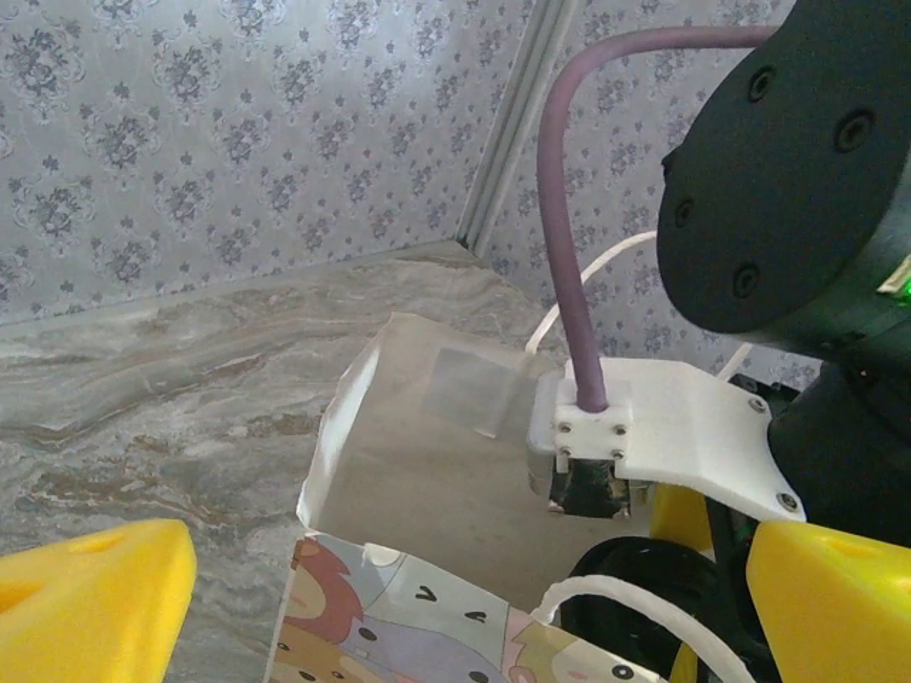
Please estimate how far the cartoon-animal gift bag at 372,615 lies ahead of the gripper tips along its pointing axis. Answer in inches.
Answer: 2.1 inches
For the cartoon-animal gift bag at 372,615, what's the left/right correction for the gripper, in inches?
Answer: 1.2 inches to the left
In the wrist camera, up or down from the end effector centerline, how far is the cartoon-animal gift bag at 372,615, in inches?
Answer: 3.3 inches down
